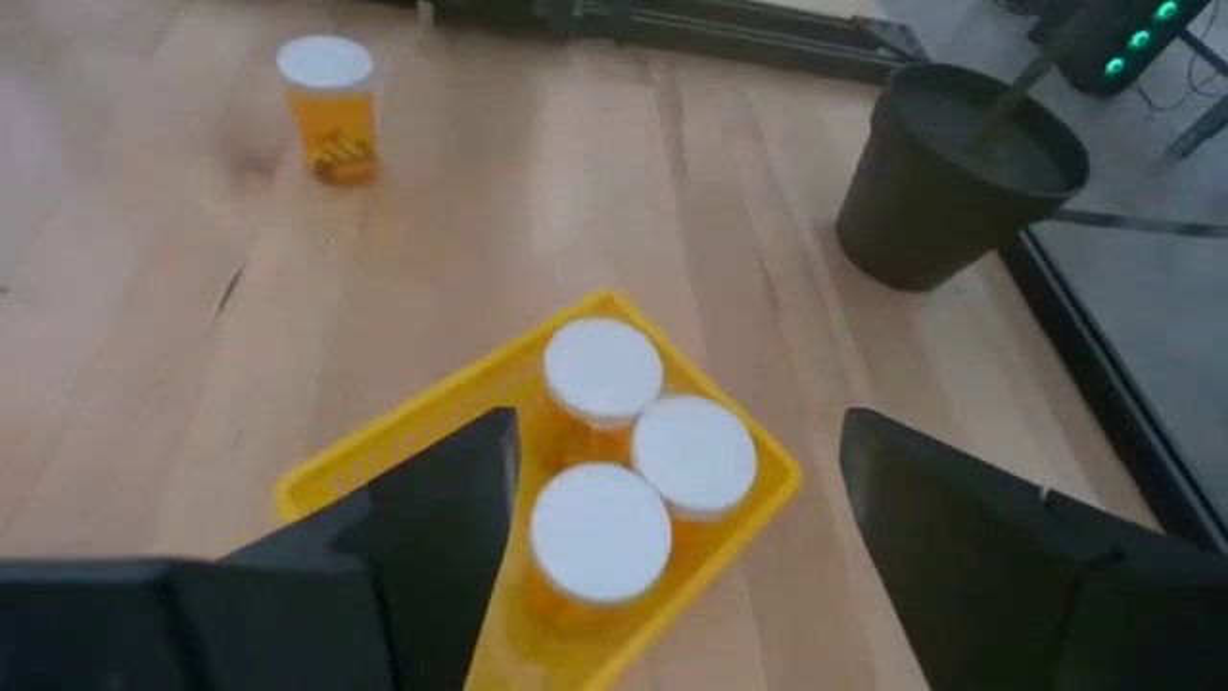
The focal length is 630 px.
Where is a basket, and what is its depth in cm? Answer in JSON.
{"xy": [526, 655], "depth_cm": 23.3}
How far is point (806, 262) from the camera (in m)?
0.40
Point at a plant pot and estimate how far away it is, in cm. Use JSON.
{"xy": [941, 200], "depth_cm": 33.5}
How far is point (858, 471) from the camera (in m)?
0.10
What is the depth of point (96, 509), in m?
0.23
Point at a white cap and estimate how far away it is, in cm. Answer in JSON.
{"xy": [599, 524], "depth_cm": 20.1}
